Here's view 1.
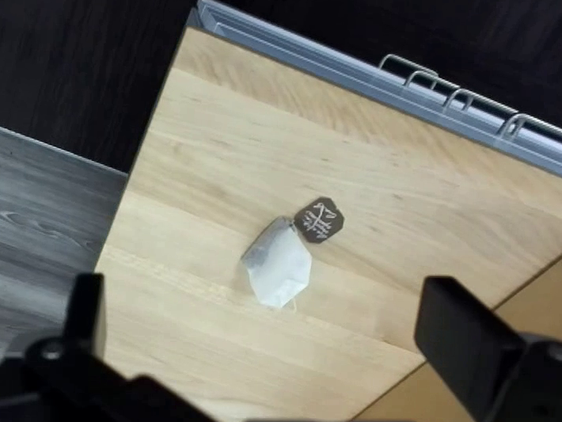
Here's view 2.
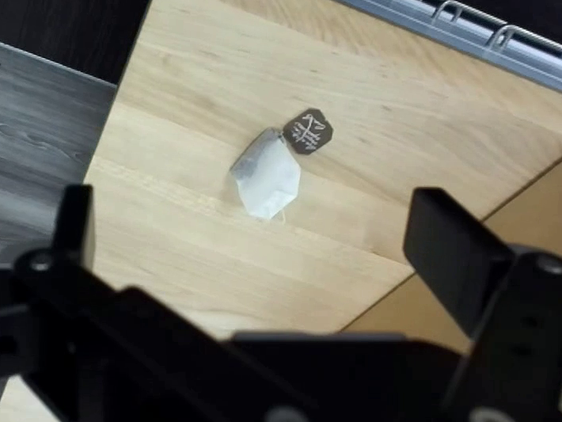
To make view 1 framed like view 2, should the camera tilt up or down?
Down.
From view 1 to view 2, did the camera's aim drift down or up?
Down.
